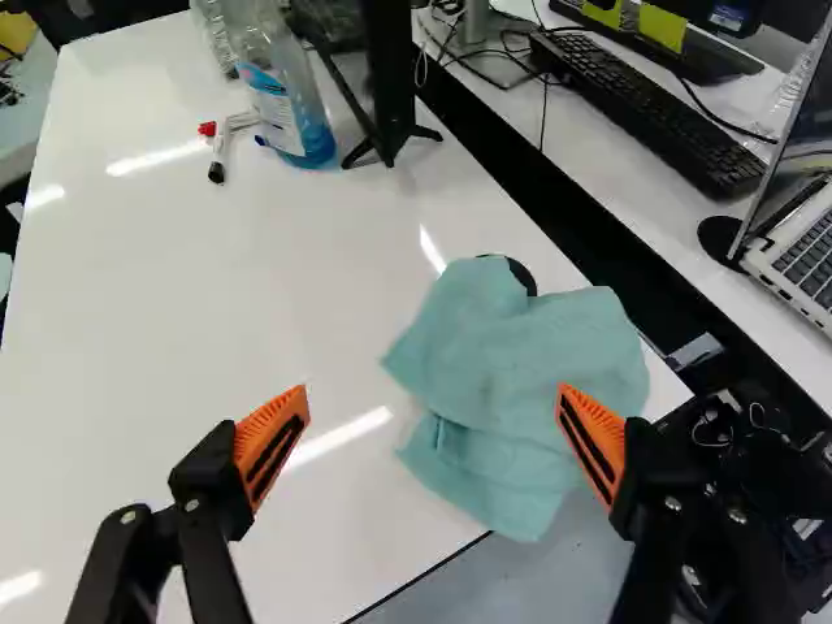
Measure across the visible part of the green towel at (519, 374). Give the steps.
Real size ≈ 20.6 cm
Edge pixels: (438, 492), (576, 292)
Size in the image = √((576 - 438)² + (492 - 292)²) = 243 px
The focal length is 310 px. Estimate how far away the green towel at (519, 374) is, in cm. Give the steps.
Distance from the camera = focal length · real size / size in the image = 310 · 20.6 / 243 = 26.3 cm
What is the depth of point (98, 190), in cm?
41.8
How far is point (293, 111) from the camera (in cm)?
36.3
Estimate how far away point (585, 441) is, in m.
0.144
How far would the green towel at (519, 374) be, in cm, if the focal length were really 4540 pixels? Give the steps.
Distance from the camera = focal length · real size / size in the image = 4540 · 20.6 / 243 = 384.9 cm
